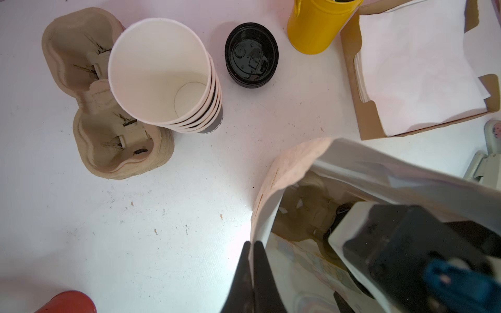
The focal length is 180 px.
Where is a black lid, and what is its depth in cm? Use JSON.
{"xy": [251, 48], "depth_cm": 30.7}
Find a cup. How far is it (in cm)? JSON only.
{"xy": [159, 65], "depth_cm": 19.8}
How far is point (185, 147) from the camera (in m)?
0.328
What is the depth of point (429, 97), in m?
0.307
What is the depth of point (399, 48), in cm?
30.7
